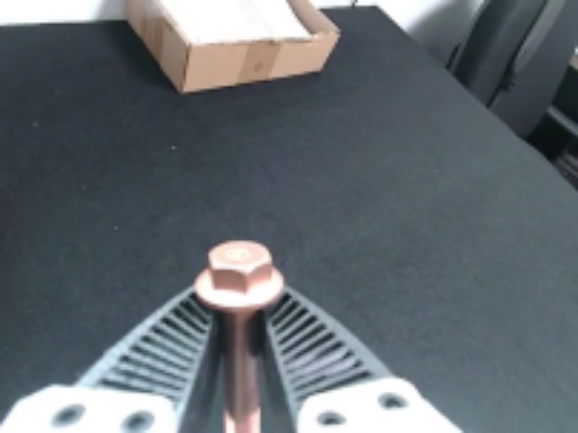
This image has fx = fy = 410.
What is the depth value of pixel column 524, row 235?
approximately 43.1 cm
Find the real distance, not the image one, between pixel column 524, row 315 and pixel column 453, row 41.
approximately 51.1 cm
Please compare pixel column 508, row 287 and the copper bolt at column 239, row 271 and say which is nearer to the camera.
the copper bolt at column 239, row 271
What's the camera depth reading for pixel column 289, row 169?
approximately 36.0 cm
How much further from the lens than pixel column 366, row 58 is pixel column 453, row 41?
approximately 17.5 cm
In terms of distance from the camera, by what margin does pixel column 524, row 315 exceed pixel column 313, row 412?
approximately 29.1 cm
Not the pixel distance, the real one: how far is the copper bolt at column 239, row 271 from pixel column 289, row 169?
approximately 26.3 cm
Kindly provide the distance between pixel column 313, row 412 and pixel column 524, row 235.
approximately 43.7 cm
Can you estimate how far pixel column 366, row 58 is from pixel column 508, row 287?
approximately 31.8 cm
